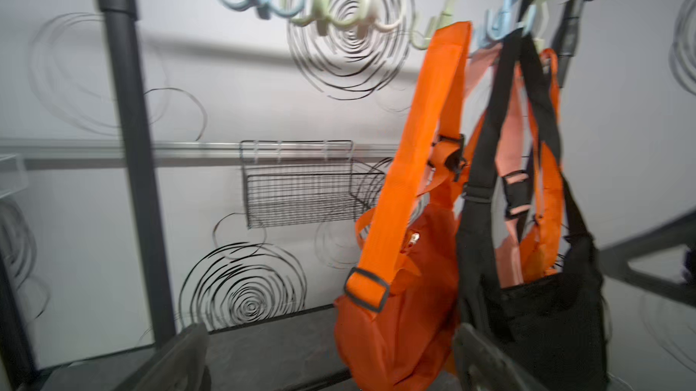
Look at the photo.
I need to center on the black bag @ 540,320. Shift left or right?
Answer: right
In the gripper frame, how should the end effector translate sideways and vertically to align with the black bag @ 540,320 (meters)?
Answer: right by 0.275 / down by 0.207
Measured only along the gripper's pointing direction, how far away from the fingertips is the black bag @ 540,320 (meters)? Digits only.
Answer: 0.161
